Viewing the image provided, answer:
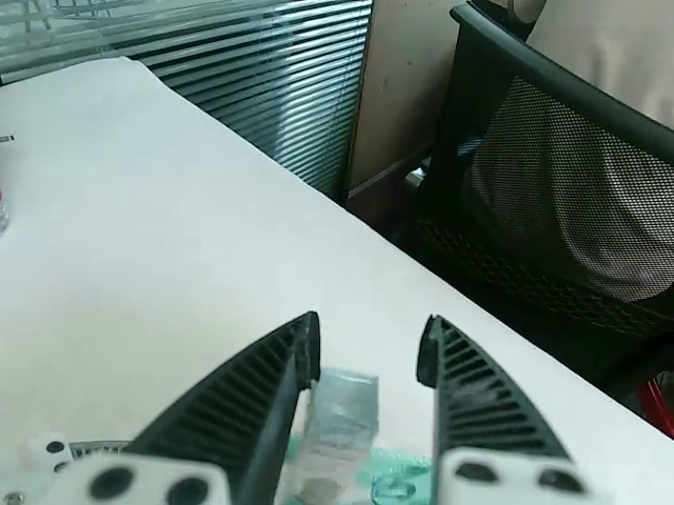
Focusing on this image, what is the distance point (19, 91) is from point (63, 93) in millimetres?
42

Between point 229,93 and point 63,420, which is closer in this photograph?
point 63,420

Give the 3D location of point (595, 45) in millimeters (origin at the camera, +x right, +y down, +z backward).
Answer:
(323, -269, -617)

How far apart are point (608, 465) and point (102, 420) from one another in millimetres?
388

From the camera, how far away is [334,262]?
1.491 ft

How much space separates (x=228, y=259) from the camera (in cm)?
42.7

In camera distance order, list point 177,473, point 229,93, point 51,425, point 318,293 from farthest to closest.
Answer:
point 229,93 → point 318,293 → point 51,425 → point 177,473

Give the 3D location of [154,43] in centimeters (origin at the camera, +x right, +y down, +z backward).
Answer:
(-27.7, -30.2, -68.8)

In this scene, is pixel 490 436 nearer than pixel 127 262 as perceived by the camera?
Yes

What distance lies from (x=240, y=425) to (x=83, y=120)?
50.3cm

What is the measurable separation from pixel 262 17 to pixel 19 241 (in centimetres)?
59.7

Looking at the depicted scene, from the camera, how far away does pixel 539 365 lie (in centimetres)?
43.4

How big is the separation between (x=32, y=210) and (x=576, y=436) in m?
0.498

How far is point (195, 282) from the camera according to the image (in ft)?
1.328

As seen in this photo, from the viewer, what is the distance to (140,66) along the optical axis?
1.903 ft

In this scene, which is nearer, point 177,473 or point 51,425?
point 177,473

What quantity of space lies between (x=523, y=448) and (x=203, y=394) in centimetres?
6.3

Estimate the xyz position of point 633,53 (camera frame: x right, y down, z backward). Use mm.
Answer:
(365, -254, -604)

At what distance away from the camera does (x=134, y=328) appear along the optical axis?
1.202ft

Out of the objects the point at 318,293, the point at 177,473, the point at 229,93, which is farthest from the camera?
the point at 229,93

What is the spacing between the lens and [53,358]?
1.107 feet

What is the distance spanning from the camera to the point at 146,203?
0.444m

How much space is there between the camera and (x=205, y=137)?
1.713 feet
